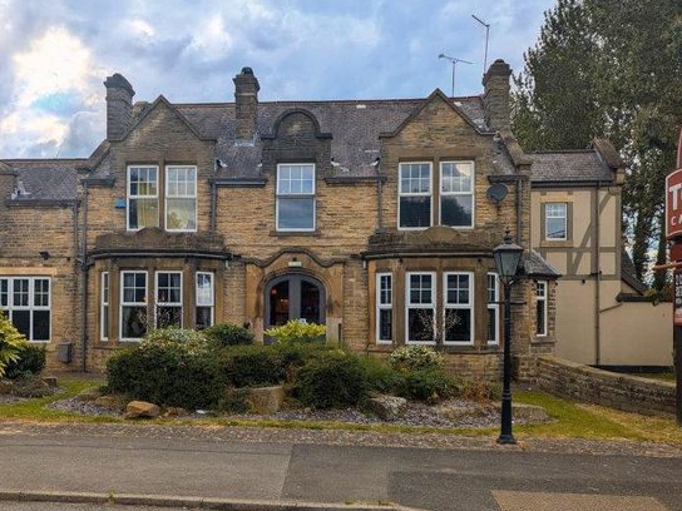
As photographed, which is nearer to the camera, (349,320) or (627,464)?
(627,464)

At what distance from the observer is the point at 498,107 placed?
22.2m

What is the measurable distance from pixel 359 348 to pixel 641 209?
1847cm

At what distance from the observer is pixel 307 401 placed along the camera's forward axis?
1291cm

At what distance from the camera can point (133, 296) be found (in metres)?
19.2

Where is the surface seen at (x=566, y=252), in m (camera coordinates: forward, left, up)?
(25.69, -8.65, 0.07)

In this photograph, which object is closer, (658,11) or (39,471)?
(39,471)

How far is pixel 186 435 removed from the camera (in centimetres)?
1053

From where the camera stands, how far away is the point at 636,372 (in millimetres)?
25752

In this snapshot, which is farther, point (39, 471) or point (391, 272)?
point (391, 272)

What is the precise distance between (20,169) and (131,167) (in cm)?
539

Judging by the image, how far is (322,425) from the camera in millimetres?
11587

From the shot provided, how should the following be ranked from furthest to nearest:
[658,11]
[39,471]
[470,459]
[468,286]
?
1. [658,11]
2. [468,286]
3. [470,459]
4. [39,471]

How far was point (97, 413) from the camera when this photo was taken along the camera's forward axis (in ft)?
40.2

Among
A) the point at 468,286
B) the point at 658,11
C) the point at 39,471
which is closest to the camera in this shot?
the point at 39,471

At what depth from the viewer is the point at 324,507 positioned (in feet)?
22.9

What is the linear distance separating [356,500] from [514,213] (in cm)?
1447

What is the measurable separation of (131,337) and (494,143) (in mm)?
13160

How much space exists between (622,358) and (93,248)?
20116 mm

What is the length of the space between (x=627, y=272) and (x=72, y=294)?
73.1 feet

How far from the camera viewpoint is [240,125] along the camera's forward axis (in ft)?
72.0

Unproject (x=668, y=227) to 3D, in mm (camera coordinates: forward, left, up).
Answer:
(13037, -6293, 511)

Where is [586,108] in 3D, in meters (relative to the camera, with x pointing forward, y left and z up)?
(37.36, -13.43, 8.05)
